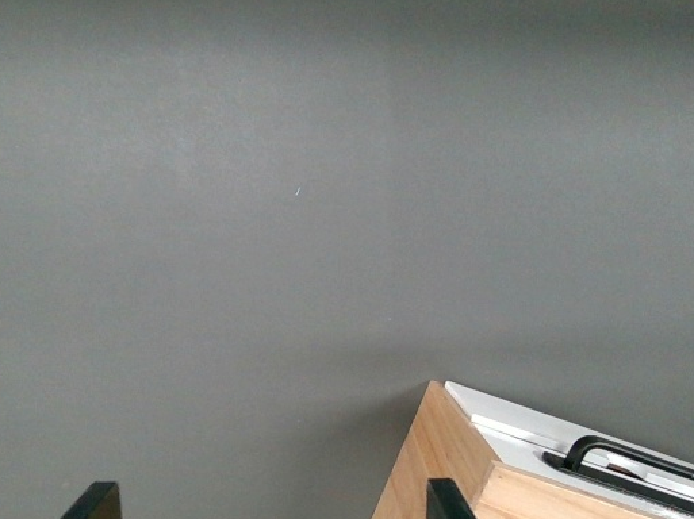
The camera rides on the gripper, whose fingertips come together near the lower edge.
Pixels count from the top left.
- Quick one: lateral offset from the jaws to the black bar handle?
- Right: 25 cm
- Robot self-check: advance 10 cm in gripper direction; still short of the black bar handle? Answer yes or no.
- Yes
